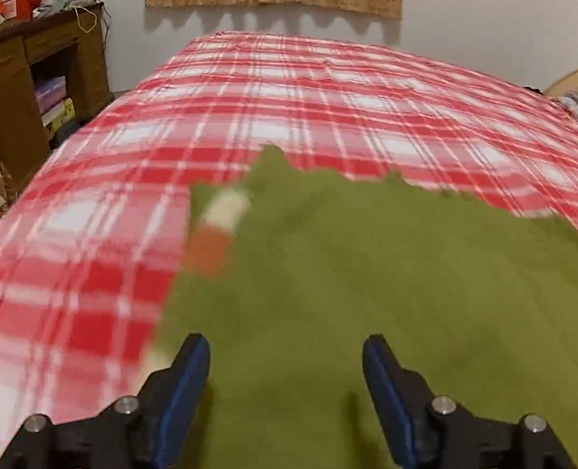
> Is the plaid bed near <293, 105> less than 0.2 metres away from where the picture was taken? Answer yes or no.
No
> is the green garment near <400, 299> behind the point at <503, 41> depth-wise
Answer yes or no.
No
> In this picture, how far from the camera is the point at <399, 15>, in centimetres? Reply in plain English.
The point at <399, 15> sits 154.2 centimetres from the camera.
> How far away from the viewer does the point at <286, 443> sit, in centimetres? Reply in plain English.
The z-distance from the camera to the point at <286, 443> is 11.6 centimetres.
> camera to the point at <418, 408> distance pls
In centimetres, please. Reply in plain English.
In camera coordinates, the point at <418, 408> has a depth of 7.4 centimetres.
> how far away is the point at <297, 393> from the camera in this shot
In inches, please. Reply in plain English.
The depth of the point at <297, 393> is 5.2 inches.
